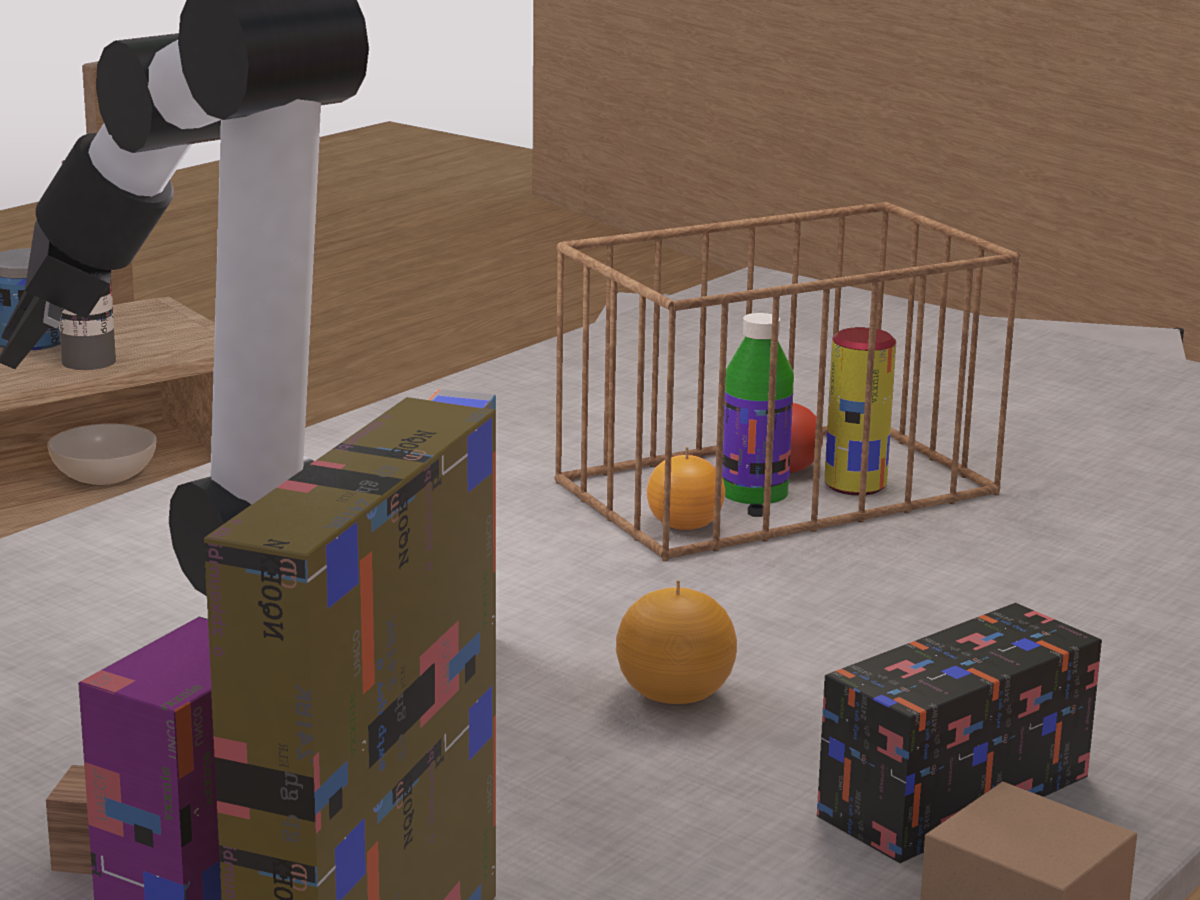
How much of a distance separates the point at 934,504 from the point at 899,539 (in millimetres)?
77

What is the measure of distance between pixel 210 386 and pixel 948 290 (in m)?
2.84

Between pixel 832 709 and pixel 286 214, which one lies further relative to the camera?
pixel 832 709

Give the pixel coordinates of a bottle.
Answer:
(754, 416)

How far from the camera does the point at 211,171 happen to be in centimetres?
681.6

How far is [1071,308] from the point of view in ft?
16.01

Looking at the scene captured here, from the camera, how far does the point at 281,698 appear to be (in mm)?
1020

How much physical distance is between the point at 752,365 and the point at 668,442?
0.491 ft

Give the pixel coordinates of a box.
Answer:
(361, 668)

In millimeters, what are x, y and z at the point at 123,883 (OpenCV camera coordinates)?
(-255, 232, 1196)

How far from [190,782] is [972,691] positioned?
1.513 feet

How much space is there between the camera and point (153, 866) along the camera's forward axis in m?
1.18

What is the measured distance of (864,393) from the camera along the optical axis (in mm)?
1837

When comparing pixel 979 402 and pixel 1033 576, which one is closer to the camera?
pixel 1033 576

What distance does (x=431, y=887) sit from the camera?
118.3 centimetres

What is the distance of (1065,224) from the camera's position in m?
4.85

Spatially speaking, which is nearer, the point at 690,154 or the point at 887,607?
the point at 887,607

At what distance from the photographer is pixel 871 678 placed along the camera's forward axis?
1.33 meters

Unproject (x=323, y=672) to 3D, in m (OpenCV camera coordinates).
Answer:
(-0.127, 0.102, 1.022)
